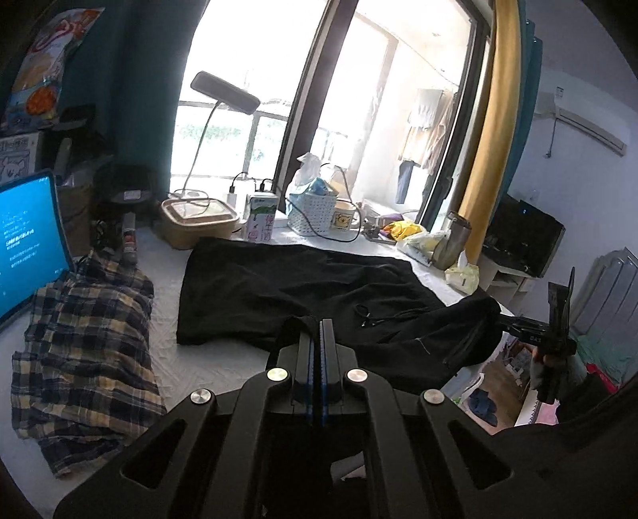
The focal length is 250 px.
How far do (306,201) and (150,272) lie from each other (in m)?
0.383

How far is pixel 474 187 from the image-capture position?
33.62 inches

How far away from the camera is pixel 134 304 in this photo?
22.0cm

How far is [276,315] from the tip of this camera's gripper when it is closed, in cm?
20.3

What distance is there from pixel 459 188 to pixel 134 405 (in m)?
1.216

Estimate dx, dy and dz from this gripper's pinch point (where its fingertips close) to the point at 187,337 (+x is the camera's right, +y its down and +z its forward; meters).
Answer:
(-0.145, 0.049, 0.113)

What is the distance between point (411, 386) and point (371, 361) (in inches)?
2.28

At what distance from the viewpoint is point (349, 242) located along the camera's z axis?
660mm

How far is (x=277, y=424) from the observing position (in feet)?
0.217

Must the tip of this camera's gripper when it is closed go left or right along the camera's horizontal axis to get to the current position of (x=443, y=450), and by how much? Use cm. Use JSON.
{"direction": "right", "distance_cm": 3.2}

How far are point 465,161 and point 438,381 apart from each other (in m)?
1.035

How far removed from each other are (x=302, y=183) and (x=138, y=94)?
0.450 meters

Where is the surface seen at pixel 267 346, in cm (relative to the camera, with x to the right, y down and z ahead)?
(-5.7, 9.7, 27.6)

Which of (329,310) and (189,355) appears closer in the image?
(189,355)

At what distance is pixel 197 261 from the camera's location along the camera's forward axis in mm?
374

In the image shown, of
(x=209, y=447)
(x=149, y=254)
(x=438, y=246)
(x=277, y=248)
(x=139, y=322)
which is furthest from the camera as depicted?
(x=438, y=246)

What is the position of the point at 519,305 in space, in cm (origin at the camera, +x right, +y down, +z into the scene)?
(141.9, 28.7, 125.7)

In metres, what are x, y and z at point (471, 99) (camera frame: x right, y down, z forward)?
(0.798, -0.840, 0.854)

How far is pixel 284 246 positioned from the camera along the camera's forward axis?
1.653 ft

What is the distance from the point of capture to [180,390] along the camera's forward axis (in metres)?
0.195

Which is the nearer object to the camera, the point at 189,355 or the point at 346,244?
the point at 189,355

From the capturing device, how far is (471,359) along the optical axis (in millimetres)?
322

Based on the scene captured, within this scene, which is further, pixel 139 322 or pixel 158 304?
pixel 158 304

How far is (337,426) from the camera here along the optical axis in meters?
0.066

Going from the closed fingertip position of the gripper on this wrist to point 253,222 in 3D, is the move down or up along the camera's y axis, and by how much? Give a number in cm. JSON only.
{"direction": "up", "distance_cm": 12.2}

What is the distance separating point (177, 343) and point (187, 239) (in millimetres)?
221

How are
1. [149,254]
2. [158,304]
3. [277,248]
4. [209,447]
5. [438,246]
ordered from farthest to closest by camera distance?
[438,246] > [277,248] > [149,254] > [158,304] > [209,447]
